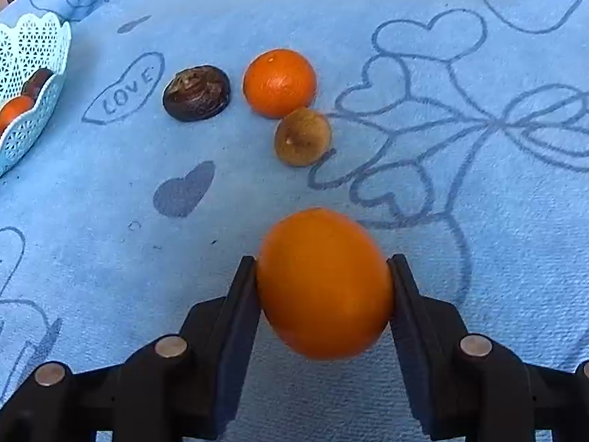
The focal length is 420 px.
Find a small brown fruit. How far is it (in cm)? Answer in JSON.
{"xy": [302, 137], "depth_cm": 19.0}
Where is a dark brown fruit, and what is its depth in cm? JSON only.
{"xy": [195, 103], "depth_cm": 23.2}
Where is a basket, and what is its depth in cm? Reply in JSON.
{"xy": [9, 39], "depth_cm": 31.4}
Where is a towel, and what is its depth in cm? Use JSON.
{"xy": [531, 17], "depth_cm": 24.9}
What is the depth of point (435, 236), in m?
0.16
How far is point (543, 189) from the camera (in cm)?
16.3
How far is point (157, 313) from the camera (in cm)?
15.7
